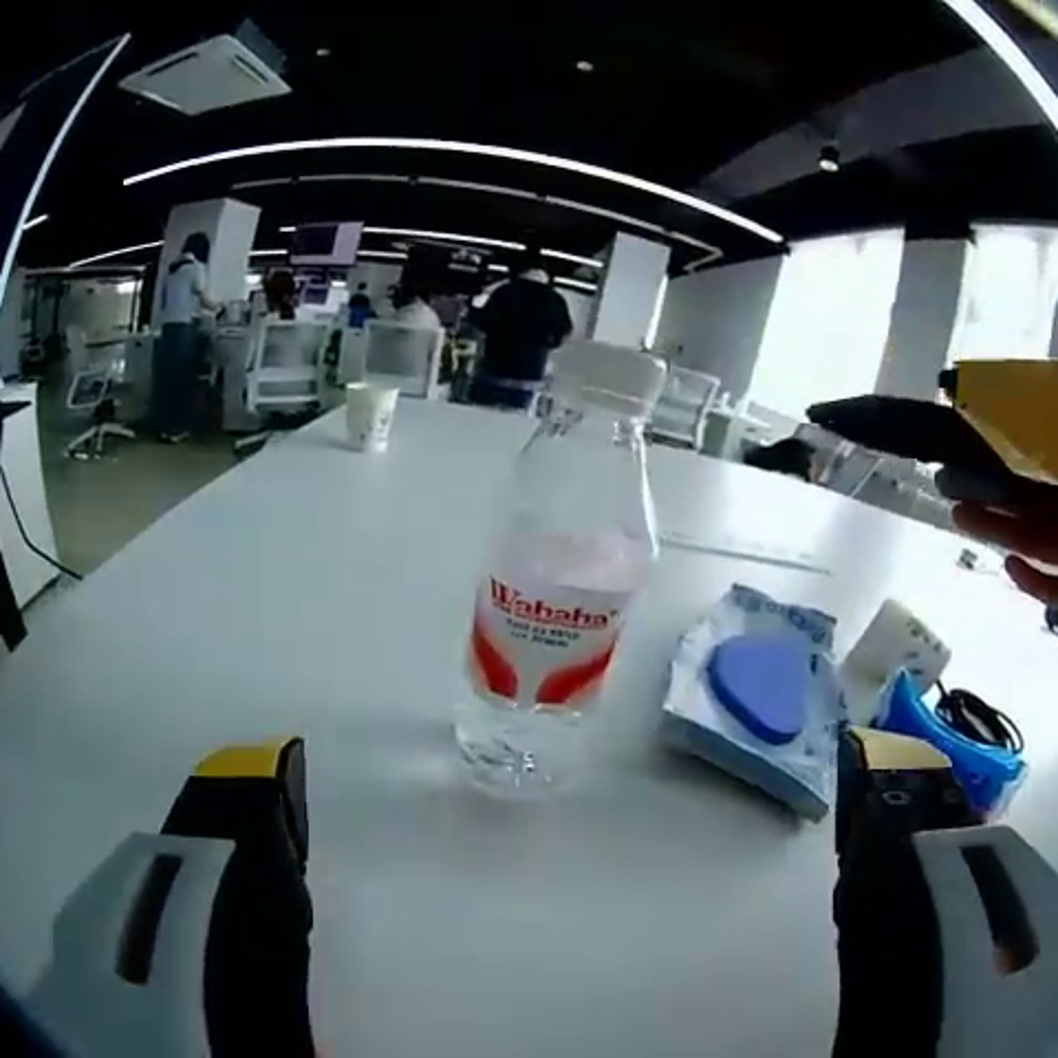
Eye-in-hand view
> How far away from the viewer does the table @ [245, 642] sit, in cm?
Roughly 21.6 cm
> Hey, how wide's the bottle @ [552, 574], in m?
Roughly 0.045 m
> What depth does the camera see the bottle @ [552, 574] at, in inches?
Roughly 5.1 in
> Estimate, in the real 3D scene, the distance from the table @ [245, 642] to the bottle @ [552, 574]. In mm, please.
Roughly 199 mm
